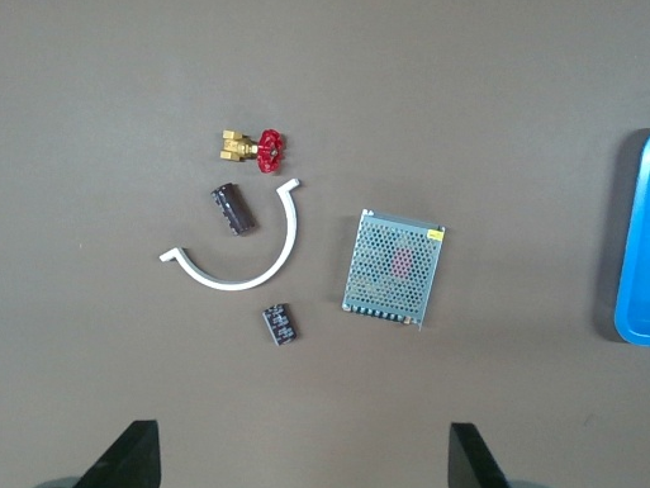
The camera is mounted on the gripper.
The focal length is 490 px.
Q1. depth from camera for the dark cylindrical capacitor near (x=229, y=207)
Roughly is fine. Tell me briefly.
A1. Maybe 24 inches.

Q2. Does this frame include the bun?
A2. Nope.

